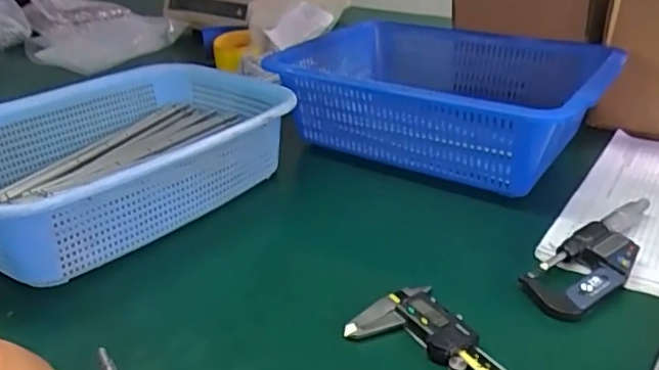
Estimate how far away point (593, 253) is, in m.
0.474
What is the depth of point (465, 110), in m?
0.632
